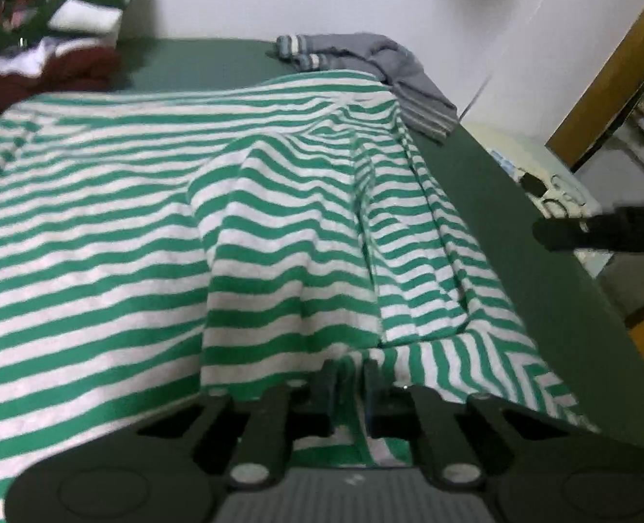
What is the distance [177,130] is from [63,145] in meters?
0.11

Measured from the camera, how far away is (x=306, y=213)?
0.778 ft

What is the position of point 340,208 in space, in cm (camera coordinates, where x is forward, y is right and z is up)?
(25.6, 1.3, 3.8)

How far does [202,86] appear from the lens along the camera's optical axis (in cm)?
36.9

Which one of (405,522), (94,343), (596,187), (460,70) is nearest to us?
(405,522)

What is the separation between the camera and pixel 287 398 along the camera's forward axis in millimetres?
94

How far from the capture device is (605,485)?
0.04 meters

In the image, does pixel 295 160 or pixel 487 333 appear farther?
pixel 295 160

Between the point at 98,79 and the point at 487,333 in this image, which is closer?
the point at 487,333

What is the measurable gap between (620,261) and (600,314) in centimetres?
220.0

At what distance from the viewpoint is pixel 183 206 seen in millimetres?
235

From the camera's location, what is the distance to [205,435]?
0.244ft

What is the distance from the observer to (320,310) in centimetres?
19.5

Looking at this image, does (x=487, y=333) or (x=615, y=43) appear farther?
(x=615, y=43)

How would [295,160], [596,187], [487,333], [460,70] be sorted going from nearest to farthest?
1. [487,333]
2. [295,160]
3. [460,70]
4. [596,187]

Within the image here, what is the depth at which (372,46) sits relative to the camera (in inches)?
18.95

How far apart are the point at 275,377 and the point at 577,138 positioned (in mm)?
1595

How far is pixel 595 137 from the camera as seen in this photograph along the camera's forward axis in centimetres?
119.4

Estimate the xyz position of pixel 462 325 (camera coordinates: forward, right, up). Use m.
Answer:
(0.239, 0.098, -0.044)

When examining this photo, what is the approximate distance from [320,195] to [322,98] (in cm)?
19.5

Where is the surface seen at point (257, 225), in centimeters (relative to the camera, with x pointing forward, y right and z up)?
(21.6, -3.9, 2.2)

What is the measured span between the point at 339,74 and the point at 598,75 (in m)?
1.24

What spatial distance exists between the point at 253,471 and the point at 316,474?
0.041 feet
